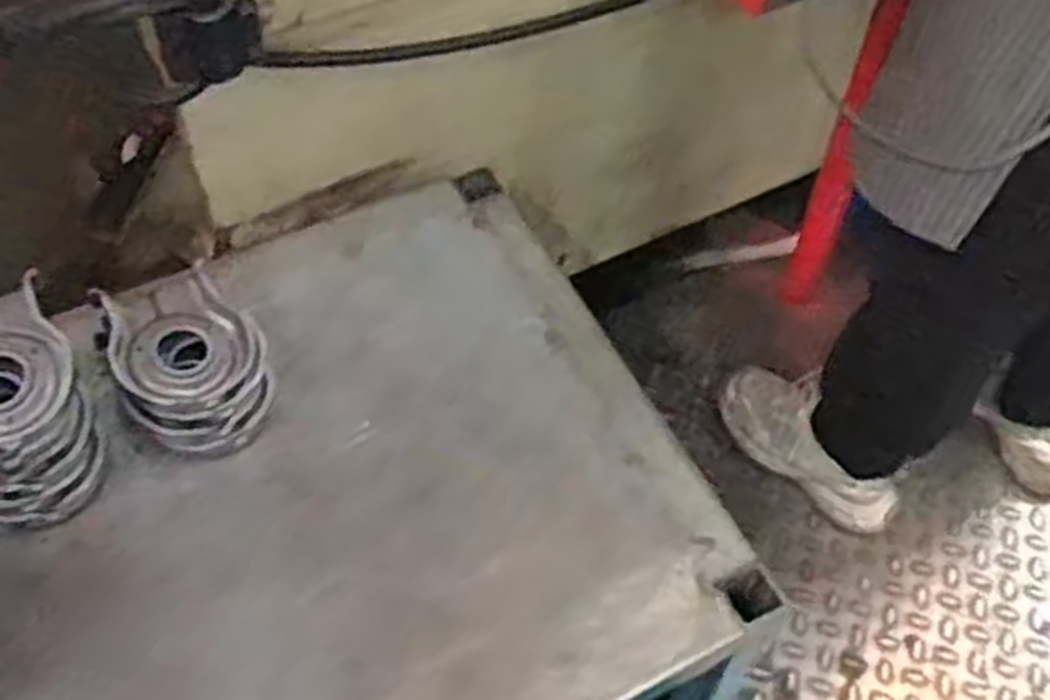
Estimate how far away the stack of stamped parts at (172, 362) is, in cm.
84.1
